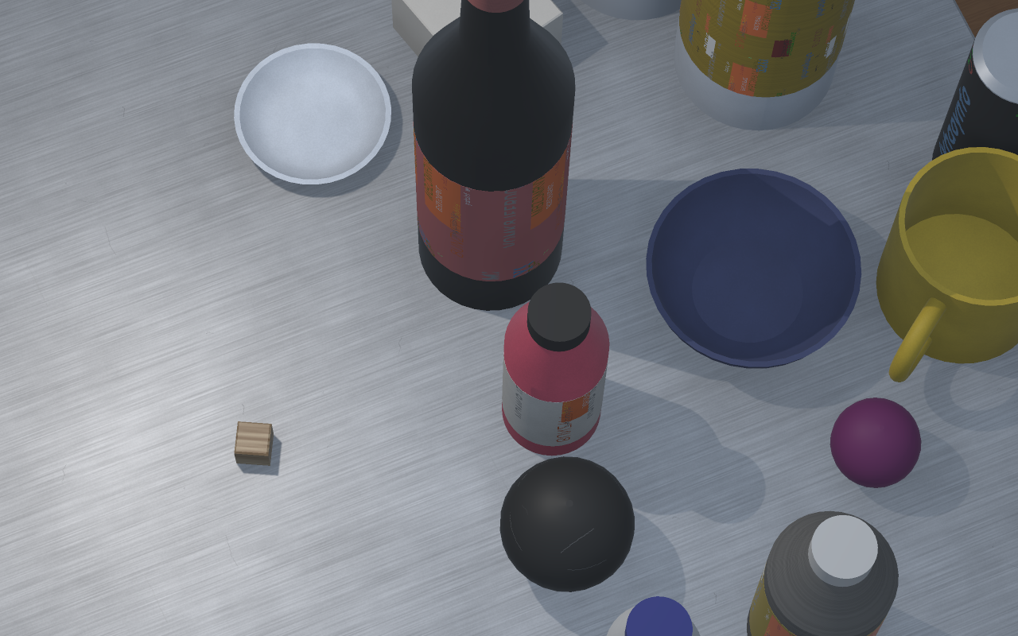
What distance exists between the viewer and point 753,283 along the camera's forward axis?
1.418m

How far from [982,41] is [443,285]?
11.89 inches

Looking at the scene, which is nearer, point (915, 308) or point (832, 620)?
point (832, 620)

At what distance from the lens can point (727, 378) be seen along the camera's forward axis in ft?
4.601

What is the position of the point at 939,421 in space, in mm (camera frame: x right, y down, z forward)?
(222, 53, 1395)

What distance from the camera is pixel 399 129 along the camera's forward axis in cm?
145.3

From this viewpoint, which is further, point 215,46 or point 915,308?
point 215,46

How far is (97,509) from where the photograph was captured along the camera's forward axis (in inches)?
53.99

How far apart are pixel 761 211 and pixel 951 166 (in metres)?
0.106

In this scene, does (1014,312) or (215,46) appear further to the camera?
(215,46)

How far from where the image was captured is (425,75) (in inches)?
48.83

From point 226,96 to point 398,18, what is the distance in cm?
10.2

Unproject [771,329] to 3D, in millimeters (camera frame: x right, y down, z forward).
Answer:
(136, 6, 1409)

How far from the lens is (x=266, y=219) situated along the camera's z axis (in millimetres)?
1432

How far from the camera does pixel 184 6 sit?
147.9cm

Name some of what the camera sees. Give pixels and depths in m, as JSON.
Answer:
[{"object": "bottle", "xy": [554, 370], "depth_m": 1.289}, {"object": "bowl", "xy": [312, 114], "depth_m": 1.451}]

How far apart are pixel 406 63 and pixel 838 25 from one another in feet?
0.793

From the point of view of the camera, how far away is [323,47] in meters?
1.453
